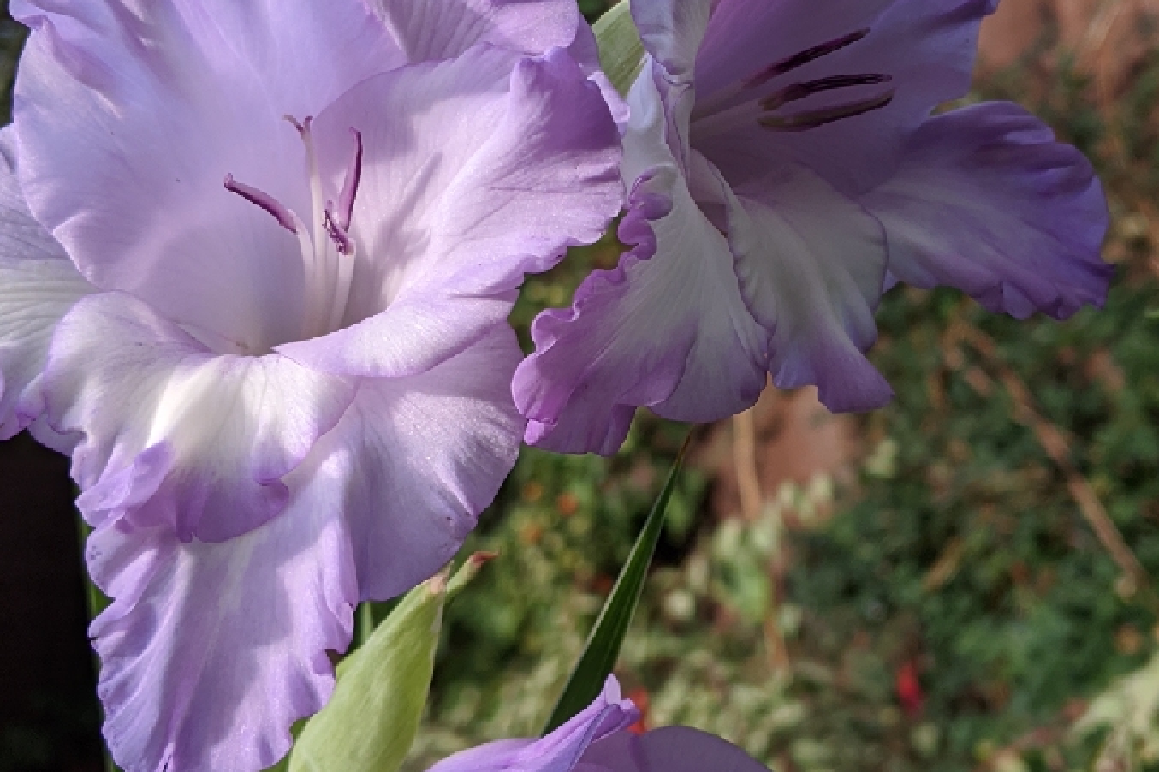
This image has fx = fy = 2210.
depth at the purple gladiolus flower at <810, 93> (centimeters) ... 27.1
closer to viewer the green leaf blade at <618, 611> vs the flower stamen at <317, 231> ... flower stamen
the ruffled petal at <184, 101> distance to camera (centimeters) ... 24.8
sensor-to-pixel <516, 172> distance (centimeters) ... 23.0
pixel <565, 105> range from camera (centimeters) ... 22.7
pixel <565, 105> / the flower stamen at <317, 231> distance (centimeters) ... 4.6
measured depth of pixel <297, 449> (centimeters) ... 23.0
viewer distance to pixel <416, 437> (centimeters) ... 23.3
